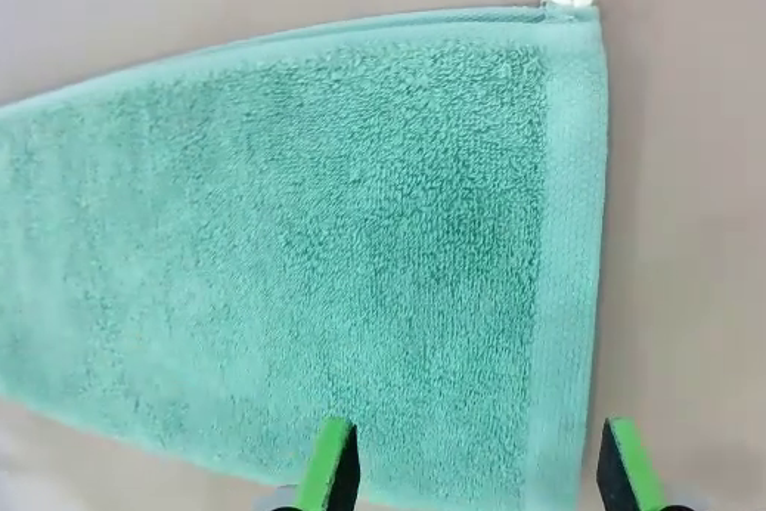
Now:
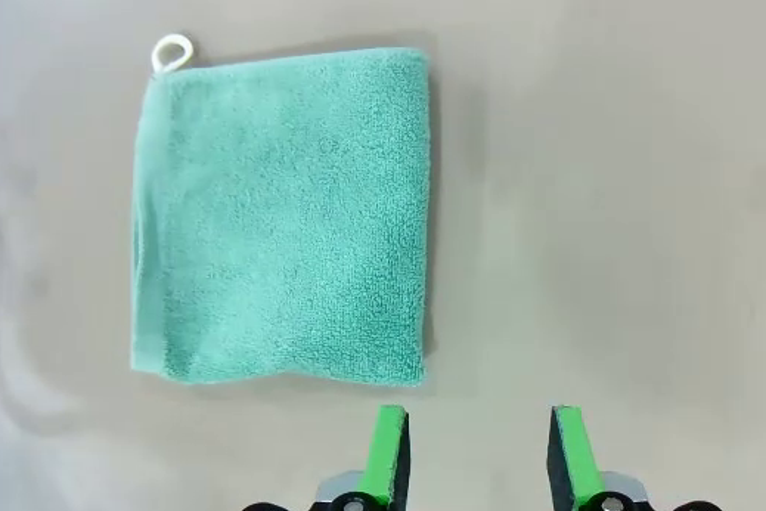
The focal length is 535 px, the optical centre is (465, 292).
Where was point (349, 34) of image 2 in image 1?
[218, 23]
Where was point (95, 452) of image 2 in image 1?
[44, 498]
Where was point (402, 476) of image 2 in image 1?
on the gripper
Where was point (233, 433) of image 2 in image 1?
out of view
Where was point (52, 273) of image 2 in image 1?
out of view
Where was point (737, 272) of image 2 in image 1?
out of view
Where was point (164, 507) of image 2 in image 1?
out of view
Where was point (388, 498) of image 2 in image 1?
on the gripper
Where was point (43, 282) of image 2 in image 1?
out of view
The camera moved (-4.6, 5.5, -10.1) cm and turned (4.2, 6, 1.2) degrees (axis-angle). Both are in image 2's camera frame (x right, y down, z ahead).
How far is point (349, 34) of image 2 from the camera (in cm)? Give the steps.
Same point in image 1: (218, 23)
Lens distortion: too large to triangulate
Depth: about 26.0 cm
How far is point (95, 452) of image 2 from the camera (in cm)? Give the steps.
Same point in image 1: (44, 498)
Lens distortion: too large to triangulate
Depth: about 35.0 cm
